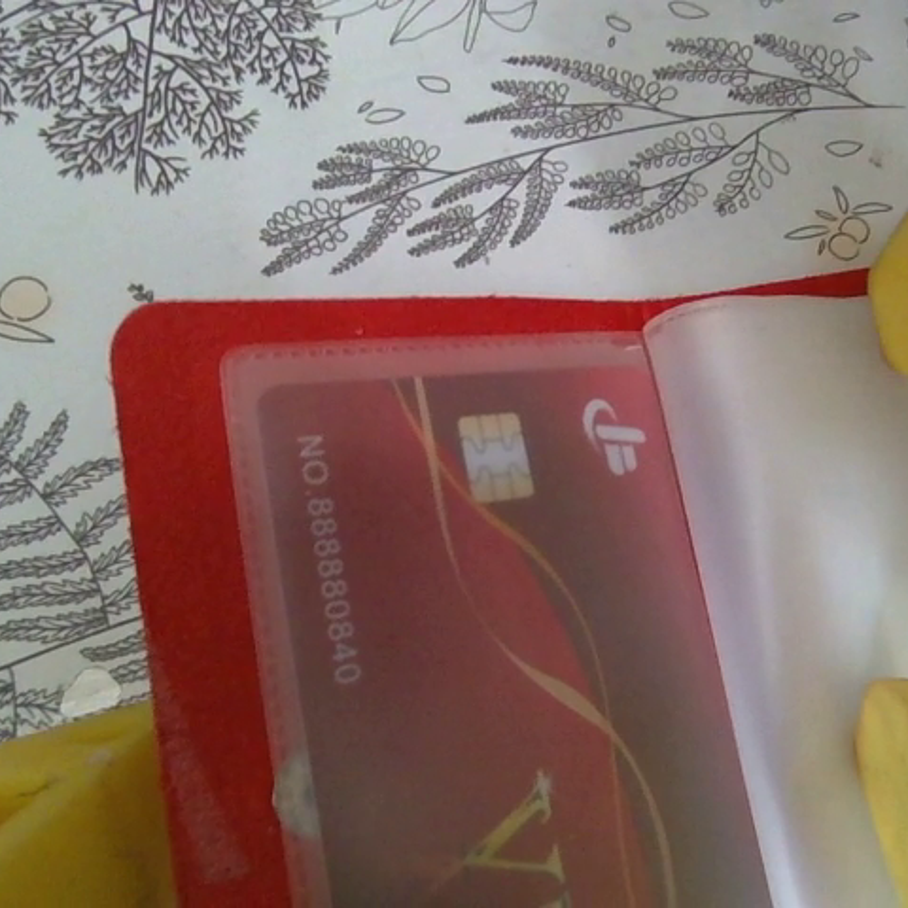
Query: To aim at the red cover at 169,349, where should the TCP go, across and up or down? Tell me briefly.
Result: Move the gripper 40 millimeters left and 48 millimeters up.
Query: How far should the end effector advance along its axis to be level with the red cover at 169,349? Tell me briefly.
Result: The red cover at 169,349 is 6 millimeters ahead.
